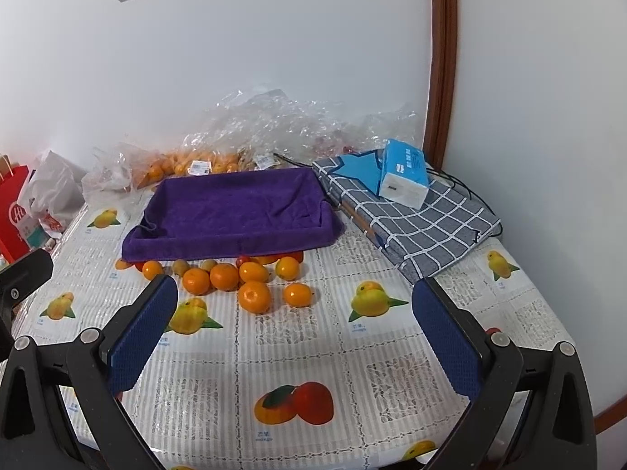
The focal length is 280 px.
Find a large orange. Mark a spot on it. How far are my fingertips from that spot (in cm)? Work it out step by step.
Where the fingertips would meet: pixel (296, 274), depth ≈ 12.9 cm
Large orange: pixel (255, 297), depth ≈ 32.8 cm
Forward = object depth − fingertip depth = 32.8 − 12.9 = 19.9 cm
Right of the fingertips ≈ -4.9 cm
Down from the fingertips ≈ 8.7 cm
Distance = √(forward² + right² + down²) = √(19.9² + (-4.9)² + 8.7²) = 22.3 cm
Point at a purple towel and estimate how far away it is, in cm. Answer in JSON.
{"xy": [272, 211], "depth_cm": 50.9}
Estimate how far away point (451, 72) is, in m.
0.61
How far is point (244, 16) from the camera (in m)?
0.56
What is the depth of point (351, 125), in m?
0.70
